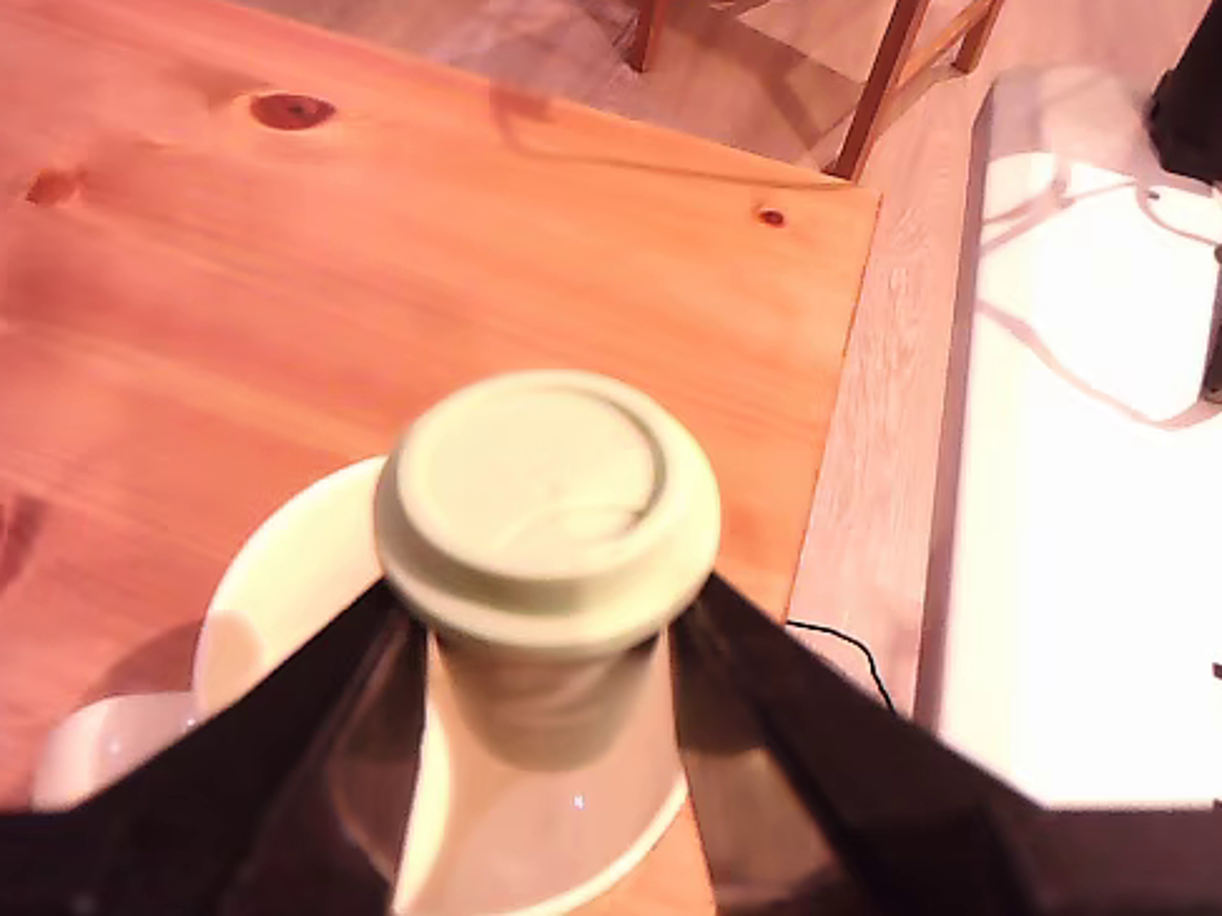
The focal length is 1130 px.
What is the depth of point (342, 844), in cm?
8.9
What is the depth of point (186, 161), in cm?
37.9
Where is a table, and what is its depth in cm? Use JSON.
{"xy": [66, 355], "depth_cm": 31.9}
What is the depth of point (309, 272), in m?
0.349
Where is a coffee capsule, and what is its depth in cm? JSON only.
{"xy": [548, 525], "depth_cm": 11.1}
